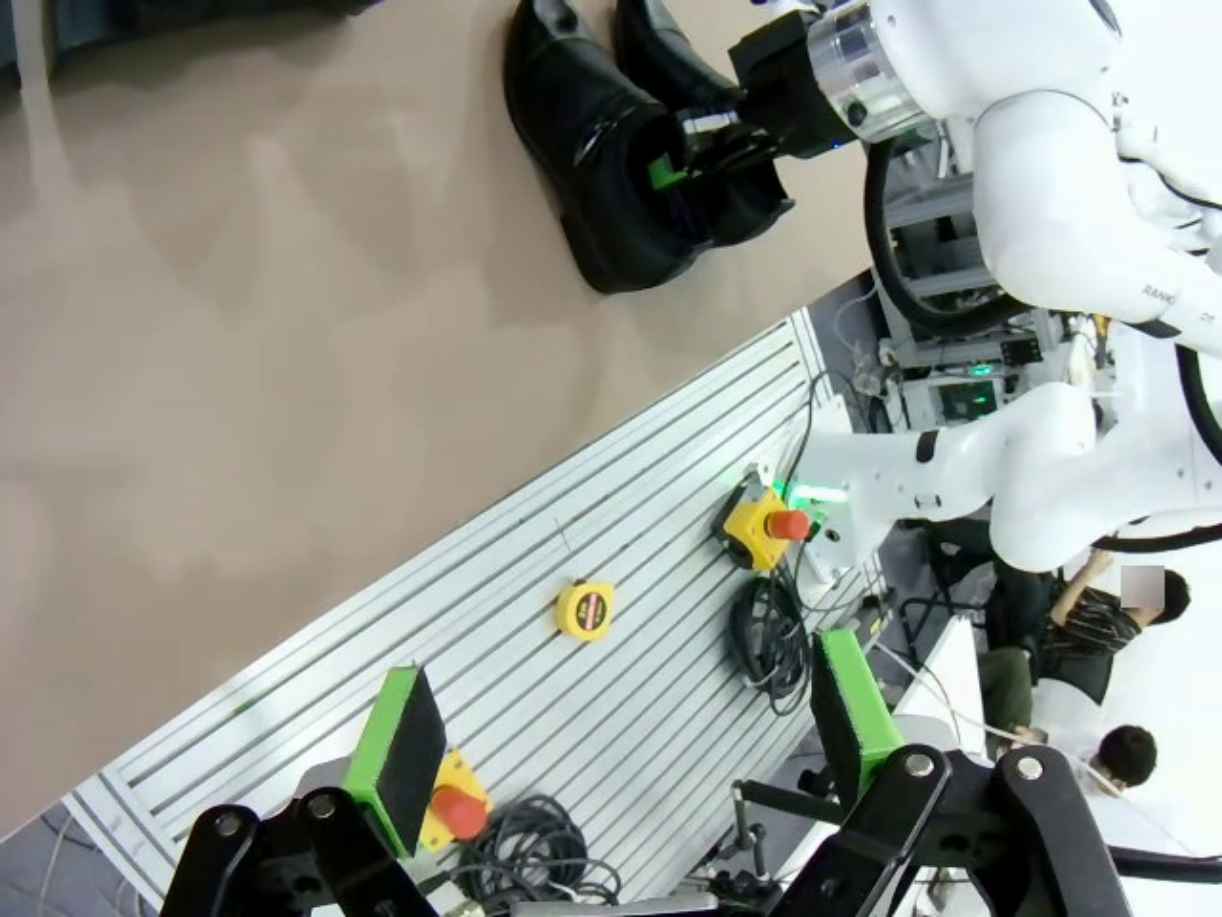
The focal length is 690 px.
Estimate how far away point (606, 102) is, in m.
0.461
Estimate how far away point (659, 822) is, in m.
0.790
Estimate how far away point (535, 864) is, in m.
0.625
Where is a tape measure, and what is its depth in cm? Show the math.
Location: (587, 602)
Opposite edges: (580, 638), (588, 583)
Apparent size = √((588 − 580)² + (638 − 583)²) = 56 px
Physical size ≈ 5.6 cm
Distance from the camera = focal length × physical size ÷ apparent size = 690 × 5.6 ÷ 56 = 69.0 cm
